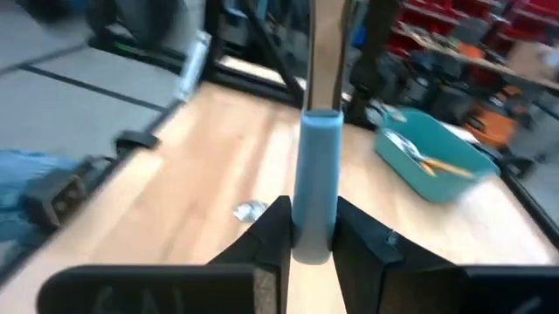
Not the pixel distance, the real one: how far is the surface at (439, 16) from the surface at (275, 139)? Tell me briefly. ~4.02 m
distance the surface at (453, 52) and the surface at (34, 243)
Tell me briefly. Straight line: 3.25 m.
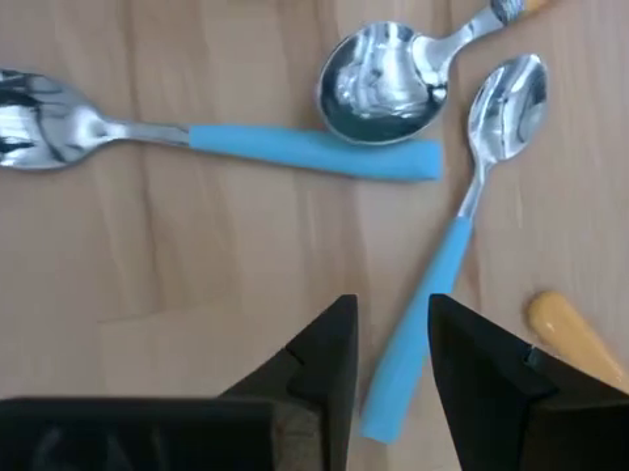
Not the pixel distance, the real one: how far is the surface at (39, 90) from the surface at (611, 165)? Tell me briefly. ~0.22 m
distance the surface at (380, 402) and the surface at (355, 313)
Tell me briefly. Straight line: 0.07 m.
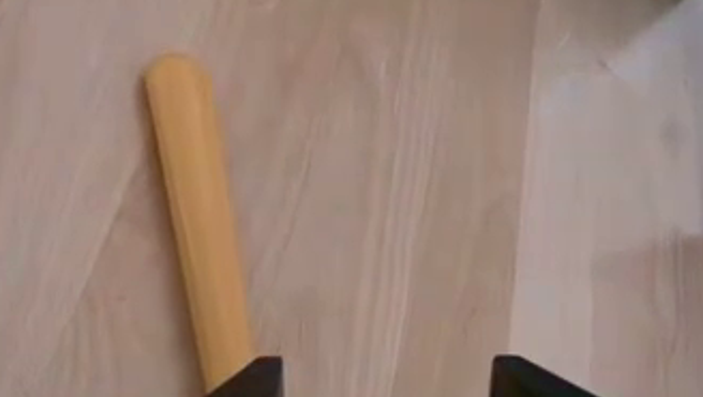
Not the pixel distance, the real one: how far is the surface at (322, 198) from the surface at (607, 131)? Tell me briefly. ~0.19 m
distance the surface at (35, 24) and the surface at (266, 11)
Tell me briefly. Straight line: 0.08 m.
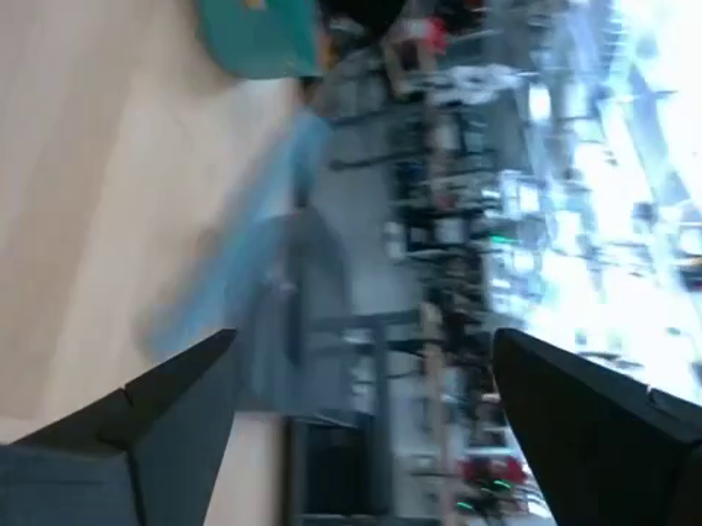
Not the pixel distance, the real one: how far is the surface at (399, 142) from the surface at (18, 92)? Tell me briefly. ~4.22 m
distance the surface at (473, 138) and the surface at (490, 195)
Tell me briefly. Straight line: 0.54 m.
